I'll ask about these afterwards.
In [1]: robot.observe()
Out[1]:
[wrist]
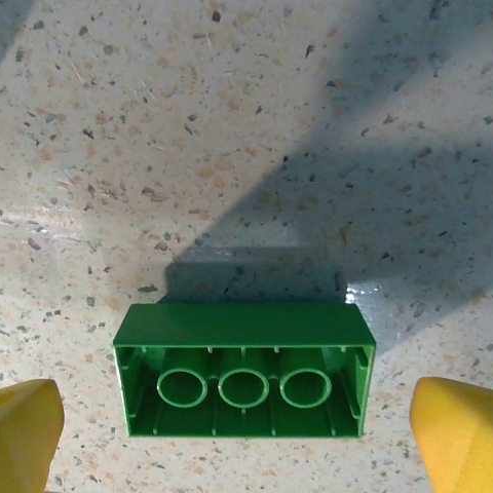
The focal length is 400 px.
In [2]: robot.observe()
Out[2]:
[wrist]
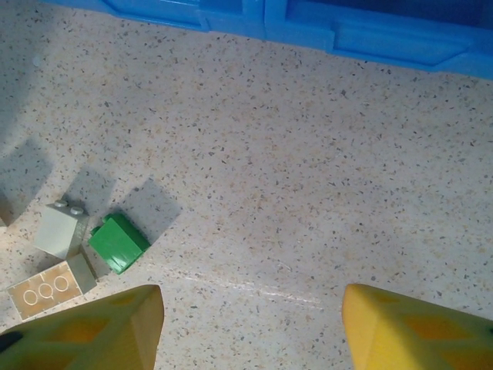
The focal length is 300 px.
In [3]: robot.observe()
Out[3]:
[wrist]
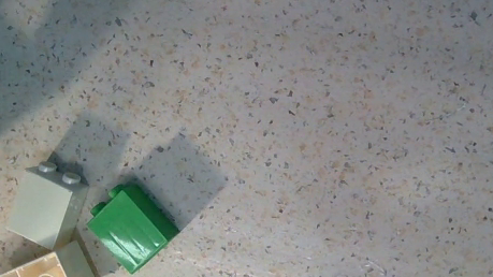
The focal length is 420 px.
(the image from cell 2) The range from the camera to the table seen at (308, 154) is 9.1 in.
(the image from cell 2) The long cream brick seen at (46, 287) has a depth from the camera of 9.8 in.
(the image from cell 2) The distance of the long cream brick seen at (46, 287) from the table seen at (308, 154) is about 9.4 in.
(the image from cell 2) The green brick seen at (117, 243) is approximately 1.6 in in width.
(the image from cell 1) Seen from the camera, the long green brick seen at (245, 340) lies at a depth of 3.9 in.
